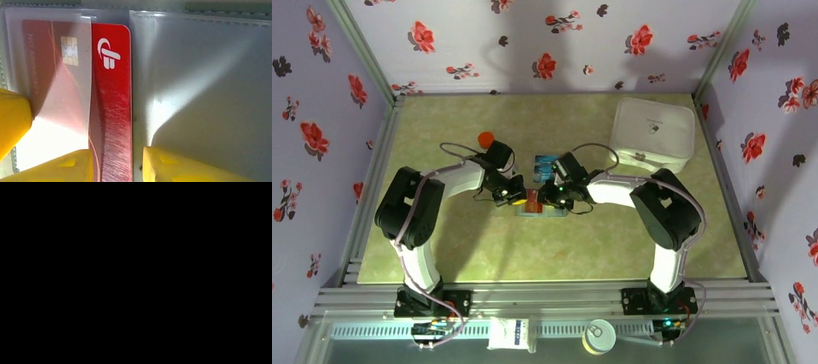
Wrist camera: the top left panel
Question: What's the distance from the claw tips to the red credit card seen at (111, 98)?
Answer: Approximately 2.2cm.

